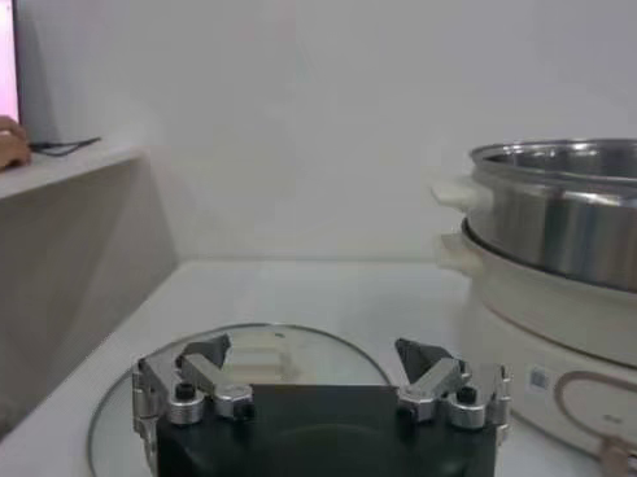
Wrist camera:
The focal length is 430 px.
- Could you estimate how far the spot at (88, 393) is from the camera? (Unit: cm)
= 43.5
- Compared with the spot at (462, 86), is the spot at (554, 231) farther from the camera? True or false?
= false
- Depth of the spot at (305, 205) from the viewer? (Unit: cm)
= 72.6
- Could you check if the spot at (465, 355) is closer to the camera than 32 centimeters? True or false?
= false
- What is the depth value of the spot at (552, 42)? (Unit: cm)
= 61.2
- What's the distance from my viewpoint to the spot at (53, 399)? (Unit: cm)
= 42.7
